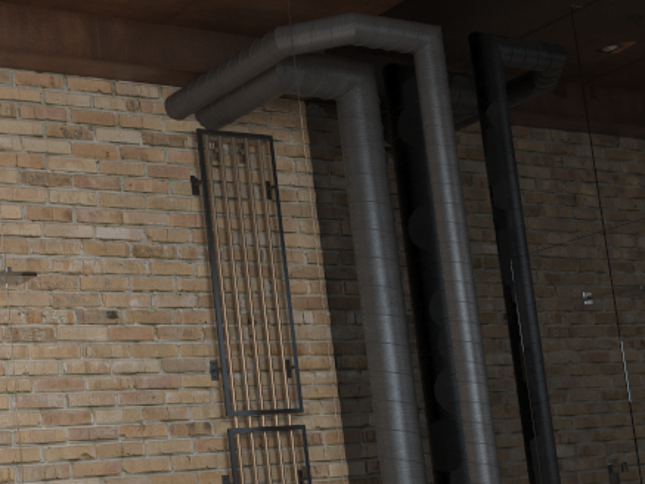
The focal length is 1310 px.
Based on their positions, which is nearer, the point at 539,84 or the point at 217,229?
the point at 217,229

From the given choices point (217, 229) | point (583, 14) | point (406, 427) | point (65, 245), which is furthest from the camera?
point (406, 427)

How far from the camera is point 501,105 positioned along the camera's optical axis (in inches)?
233

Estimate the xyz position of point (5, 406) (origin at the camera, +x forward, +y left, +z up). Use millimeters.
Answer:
(4394, 1088, -563)

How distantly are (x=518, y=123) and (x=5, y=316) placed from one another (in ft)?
8.11

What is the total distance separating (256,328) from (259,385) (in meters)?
0.23

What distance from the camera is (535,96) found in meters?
5.76

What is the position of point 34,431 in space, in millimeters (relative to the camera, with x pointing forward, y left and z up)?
(4441, 996, -656)

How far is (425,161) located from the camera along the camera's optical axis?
6.26 m

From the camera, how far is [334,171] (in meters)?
6.78

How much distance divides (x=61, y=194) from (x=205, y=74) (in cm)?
88

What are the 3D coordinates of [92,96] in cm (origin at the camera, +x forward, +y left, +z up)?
(492, 87, 55)

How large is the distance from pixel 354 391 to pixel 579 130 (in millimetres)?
1799

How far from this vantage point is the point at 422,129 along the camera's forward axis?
6.29 m

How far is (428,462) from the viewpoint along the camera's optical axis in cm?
615

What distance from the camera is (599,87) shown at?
5.49m

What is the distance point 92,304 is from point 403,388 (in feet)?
6.06

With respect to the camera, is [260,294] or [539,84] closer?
[260,294]

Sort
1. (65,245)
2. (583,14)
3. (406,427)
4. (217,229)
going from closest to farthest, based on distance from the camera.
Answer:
(65,245) < (217,229) < (583,14) < (406,427)

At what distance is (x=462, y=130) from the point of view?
6.08m

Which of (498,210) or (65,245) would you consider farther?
(498,210)

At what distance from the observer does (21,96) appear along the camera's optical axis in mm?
4729

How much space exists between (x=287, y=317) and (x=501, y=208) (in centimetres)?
119
